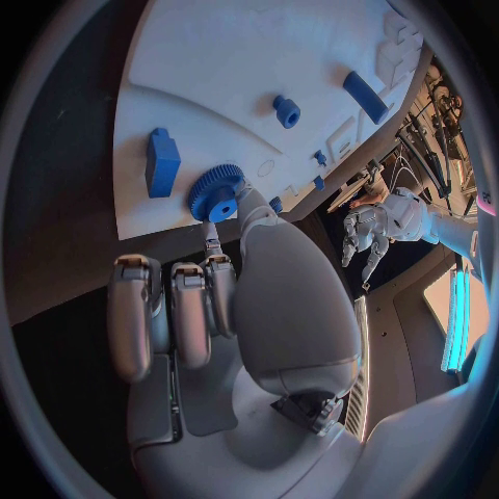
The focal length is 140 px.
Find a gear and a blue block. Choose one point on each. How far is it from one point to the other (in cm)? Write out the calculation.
Gear: at (215, 191), depth ≈ 12.0 cm
Blue block: at (162, 160), depth ≈ 5.5 cm
Gap in the image plane ≈ 1.5 cm
Depth gap = 12.0 - 5.5 = 6.5 cm
Distance = √(gap in the image plane² + depth gap²) = √(1.5² + 6.5²) = 6.7 cm
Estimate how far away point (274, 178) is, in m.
0.185
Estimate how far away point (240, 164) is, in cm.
12.5
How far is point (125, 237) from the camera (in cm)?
11.0
